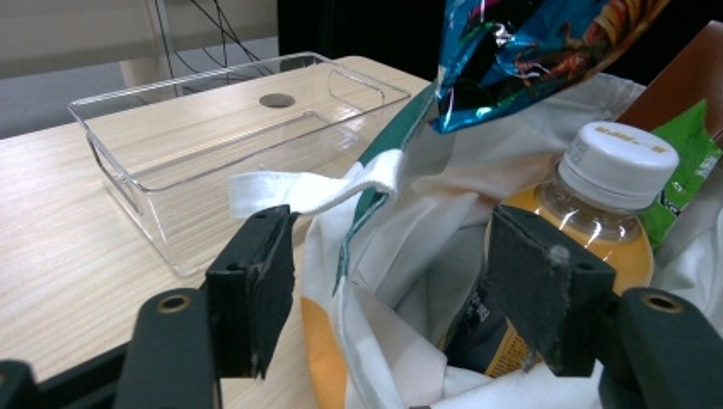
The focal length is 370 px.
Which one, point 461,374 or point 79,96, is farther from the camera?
point 79,96

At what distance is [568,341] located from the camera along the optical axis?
0.07 metres

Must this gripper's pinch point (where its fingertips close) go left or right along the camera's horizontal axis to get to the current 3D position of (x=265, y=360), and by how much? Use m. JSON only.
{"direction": "left", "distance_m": 0.029}

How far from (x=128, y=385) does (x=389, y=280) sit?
8.26 inches

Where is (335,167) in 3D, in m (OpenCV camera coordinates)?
(-0.027, -0.038, 0.380)

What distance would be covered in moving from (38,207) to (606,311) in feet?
1.29

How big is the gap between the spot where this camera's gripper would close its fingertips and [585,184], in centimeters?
6.7

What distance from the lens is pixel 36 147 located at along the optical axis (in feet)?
1.21

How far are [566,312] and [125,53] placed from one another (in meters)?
1.72

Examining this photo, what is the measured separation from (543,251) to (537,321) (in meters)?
0.02

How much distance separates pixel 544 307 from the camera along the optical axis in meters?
0.07

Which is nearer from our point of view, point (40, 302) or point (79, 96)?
point (40, 302)

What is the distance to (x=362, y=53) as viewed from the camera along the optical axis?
1410mm

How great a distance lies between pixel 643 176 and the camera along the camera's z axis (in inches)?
4.40

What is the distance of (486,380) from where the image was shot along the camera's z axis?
0.17 m

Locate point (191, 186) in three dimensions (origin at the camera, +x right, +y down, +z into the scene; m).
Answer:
(-0.110, -0.012, 0.240)

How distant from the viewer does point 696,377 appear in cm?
4.7

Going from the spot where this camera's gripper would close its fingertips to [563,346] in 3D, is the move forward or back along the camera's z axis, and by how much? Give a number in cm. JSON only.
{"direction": "back", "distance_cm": 4.2}

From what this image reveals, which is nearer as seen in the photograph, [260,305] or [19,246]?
[260,305]

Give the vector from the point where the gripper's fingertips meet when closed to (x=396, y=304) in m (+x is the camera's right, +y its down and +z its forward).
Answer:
(0.015, 0.061, 0.141)

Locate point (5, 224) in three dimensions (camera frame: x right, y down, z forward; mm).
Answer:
(-276, 15, 285)

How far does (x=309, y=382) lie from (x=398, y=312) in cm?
7.3

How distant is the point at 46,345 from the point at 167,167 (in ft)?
0.62

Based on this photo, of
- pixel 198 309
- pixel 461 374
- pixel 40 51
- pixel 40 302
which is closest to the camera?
pixel 198 309

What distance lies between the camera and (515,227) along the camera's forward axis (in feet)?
0.28

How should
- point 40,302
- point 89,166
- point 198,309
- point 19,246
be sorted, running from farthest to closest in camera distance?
1. point 89,166
2. point 19,246
3. point 40,302
4. point 198,309

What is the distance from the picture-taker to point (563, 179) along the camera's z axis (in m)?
0.13
